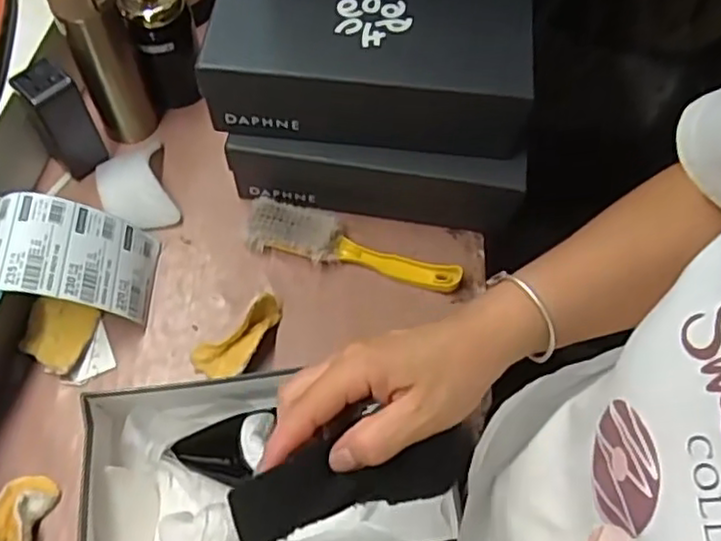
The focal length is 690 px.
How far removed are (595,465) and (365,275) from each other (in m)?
0.416

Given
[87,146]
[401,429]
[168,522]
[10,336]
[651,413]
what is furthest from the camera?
[87,146]

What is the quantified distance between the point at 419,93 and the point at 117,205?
347 mm

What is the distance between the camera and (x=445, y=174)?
0.664m

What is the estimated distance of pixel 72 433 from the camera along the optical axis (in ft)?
2.117

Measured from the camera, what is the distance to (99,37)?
64.4 cm

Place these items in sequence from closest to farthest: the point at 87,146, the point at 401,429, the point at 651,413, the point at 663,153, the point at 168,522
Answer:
the point at 651,413
the point at 401,429
the point at 168,522
the point at 87,146
the point at 663,153

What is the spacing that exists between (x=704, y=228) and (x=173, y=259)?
511 mm

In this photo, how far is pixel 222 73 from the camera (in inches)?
23.71

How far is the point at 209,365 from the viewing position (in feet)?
2.184

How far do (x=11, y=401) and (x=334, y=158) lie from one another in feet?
1.285

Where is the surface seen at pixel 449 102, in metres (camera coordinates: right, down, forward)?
(0.077, -0.147, 0.604)

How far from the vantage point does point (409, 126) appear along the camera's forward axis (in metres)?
0.642

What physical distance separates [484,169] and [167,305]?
346 mm

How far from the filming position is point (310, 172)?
695mm

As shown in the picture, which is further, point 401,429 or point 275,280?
point 275,280

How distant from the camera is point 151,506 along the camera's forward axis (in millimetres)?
607

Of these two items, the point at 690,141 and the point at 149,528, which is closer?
the point at 690,141

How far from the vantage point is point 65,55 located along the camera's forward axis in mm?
678

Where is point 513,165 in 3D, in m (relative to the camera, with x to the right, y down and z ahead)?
(0.147, -0.102, 0.671)

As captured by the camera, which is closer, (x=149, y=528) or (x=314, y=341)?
(x=149, y=528)

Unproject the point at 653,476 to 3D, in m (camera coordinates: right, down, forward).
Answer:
(0.114, 0.080, 0.279)

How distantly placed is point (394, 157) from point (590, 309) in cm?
30.9
